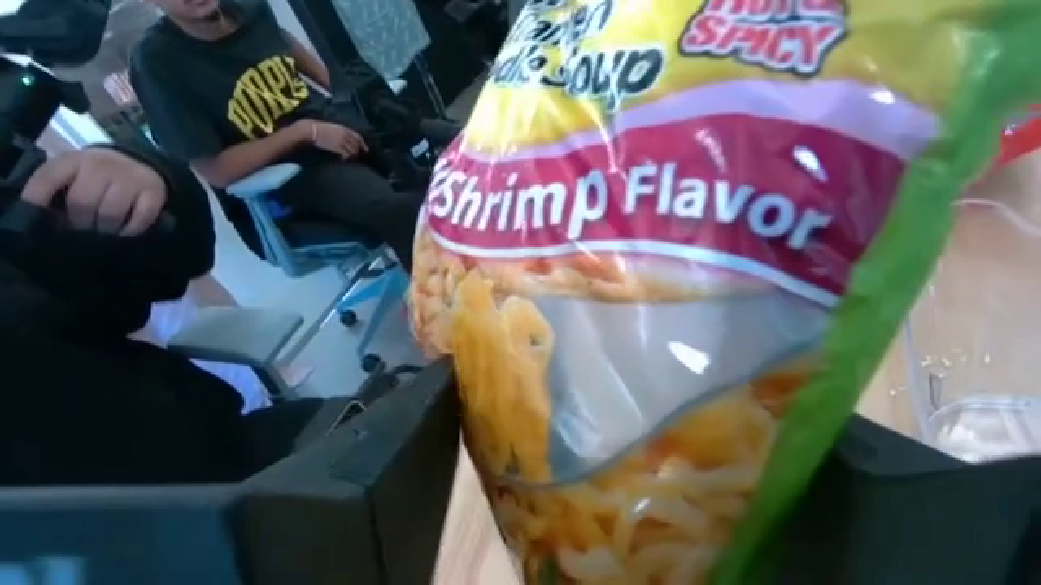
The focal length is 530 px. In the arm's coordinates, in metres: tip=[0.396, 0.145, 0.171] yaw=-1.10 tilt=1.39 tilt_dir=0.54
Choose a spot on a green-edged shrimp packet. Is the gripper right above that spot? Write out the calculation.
Green-edged shrimp packet: at (651, 212)
Spot straight below the gripper: (569, 383)
Gap right in the picture ≈ 0.023 m
Gap up in the picture ≈ -0.014 m, after correcting for the viewing angle (in raw pixels, the point is above the landing spot)
Picture right, in the arm's axes = (cos(yaw), sin(yaw)) = (cos(-1.10), sin(-1.10)) = (0.454, -0.891)
Picture up, in the arm's axes = (-sin(yaw), cos(yaw)) = (0.891, 0.454)
Move = gap right × picture right + gap up × picture up = 0.023 × (0.454, -0.891) + (-0.014) × (0.891, 0.454) = (-0.002, -0.027) m
Target = tip + move = (0.396, 0.145) + (-0.002, -0.027) = (0.394, 0.118) m
Length of the move = √((-0.002)² + (-0.027)²) = 0.027 m
Lined up (within 0.02 m)? 0.027 ≥ 0.02, so no
